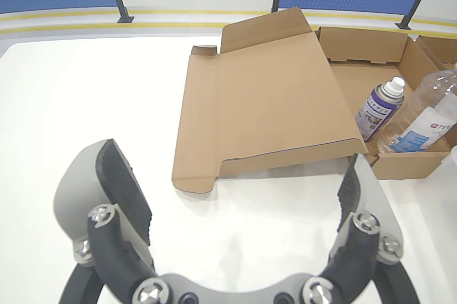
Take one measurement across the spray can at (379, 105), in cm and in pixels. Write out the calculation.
Physical span ~ 4.6 cm
Opposite edges: (368, 96), (391, 116)
Span in pixels = sqrt((391 - 368)**2 + (116 - 96)**2) = 30 px
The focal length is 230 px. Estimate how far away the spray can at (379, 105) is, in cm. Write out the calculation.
Distance = focal length * physical span / span in pixels = 230 * 4.6 / 30 = 35.3 cm
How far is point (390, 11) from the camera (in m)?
2.232
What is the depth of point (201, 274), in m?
0.262
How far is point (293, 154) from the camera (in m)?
0.279
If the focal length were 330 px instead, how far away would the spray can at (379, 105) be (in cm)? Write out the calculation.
Distance = focal length * physical span / span in pixels = 330 * 4.6 / 30 = 50.6 cm
